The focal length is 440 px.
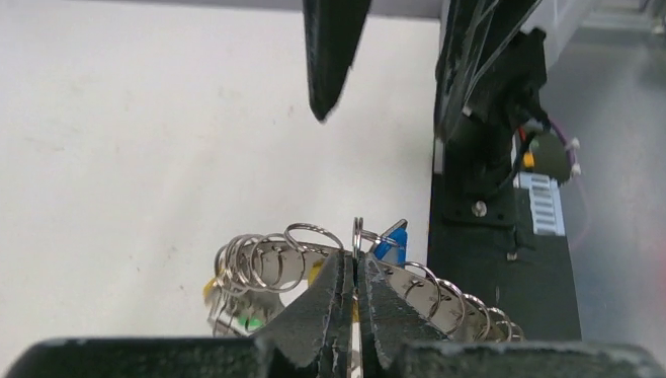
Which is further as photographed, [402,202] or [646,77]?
[646,77]

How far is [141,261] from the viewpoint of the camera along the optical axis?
0.411 metres

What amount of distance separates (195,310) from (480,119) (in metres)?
0.296

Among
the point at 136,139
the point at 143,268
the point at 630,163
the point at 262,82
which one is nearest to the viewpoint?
the point at 143,268

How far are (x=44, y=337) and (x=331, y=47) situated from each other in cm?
36.4

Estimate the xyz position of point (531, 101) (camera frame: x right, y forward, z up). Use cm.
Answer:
(16.6, 35.8, 7.2)

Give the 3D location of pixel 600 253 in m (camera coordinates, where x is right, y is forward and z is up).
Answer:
(0.246, 0.385, -0.059)

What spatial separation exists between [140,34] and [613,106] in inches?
24.22

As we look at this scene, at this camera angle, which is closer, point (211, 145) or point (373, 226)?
point (373, 226)

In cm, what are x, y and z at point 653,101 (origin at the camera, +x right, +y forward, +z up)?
(38.0, 49.7, 10.4)

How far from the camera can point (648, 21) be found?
1.903 feet

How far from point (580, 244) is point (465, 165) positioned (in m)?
0.130

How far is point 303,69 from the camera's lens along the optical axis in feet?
1.839

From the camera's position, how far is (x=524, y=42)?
0.334 m

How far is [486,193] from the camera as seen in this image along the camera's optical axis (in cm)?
41.4

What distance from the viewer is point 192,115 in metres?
0.523

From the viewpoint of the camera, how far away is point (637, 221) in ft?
1.320

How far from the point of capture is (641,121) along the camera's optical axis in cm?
48.1

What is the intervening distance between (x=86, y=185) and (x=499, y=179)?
421mm

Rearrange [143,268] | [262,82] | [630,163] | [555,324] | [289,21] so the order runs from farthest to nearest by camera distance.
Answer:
[289,21] > [262,82] > [630,163] > [143,268] > [555,324]

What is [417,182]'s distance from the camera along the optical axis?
17.44 inches

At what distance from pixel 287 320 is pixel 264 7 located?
702 mm
